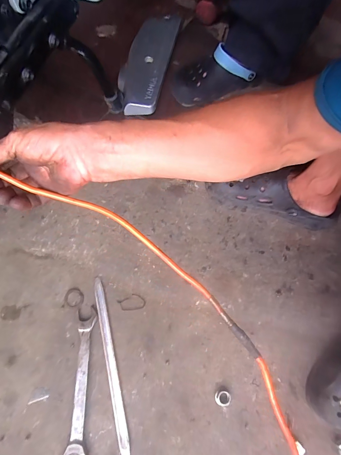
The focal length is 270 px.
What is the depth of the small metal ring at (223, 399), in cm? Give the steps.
Endpoints: (222, 390), (222, 407)
Actual size ≈ 2.9 cm
Apparent size = 407 - 390 = 17 px
Distance from the camera = focal length × actual size / apparent size = 270 × 2.9 / 17 = 46.1 cm
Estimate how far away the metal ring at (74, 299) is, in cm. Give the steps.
Endpoints: (73, 287), (73, 307)
Actual size ≈ 3.9 cm
Apparent size = 307 - 287 = 20 px
Distance from the camera = focal length × actual size / apparent size = 270 × 3.9 / 20 = 52.6 cm
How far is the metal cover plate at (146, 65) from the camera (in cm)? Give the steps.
Endpoints: (159, 18), (130, 116)
Actual size ≈ 24.4 cm
Apparent size = √((159 - 130)² + (116 - 18)²) = 102 px
Distance from the camera = focal length × actual size / apparent size = 270 × 24.4 / 102 = 64.6 cm
